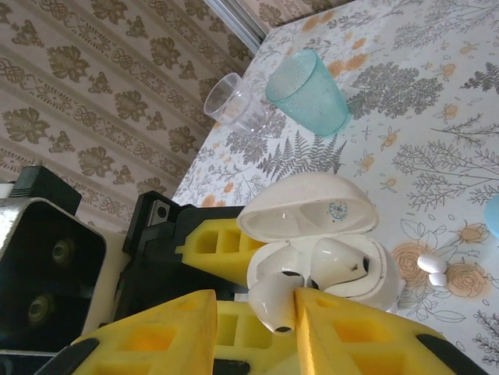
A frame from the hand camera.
What are the components, in cm, of the vector that starts at the fingertips and ends at the white earbud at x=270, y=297? Use camera axes x forward, y left, z up.
=> (-0.8, -0.4, 0.5)
Tell me the coordinates of the case lid in the camera's frame of reference, where the axes are x forward, y left, z up, in cm.
=> (9.1, -1.8, -0.5)
